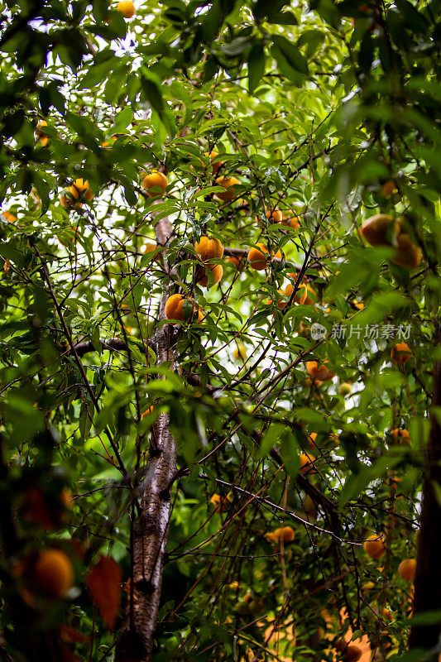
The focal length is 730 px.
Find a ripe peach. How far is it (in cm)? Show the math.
Location: (54, 573)
Endpoints: (50, 549), (57, 597)
Size in pixels = √((57 − 50)² + (597 − 549)²) = 49 px
Physical size ≈ 5.6 cm
Distance = focal length × physical size ÷ size in pixels = 730 × 5.6 ÷ 49 = 83.4 cm
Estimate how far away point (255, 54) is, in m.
1.260
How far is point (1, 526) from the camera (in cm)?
85.4
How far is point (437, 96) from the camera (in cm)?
114.2
